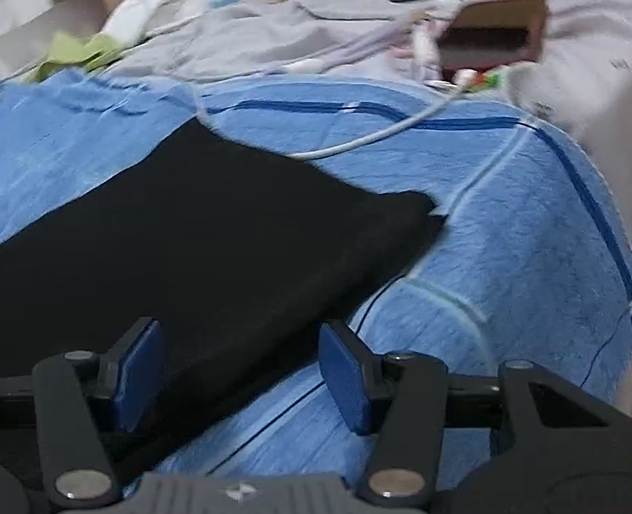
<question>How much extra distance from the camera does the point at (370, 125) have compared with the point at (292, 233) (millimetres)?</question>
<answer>I'd say 62 mm.</answer>
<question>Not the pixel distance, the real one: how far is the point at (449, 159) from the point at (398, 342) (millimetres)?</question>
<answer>Roughly 104 mm.</answer>
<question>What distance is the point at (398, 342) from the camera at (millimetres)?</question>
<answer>Maybe 167 mm.</answer>
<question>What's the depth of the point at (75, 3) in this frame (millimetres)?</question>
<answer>Somewhere near 1599 mm.</answer>
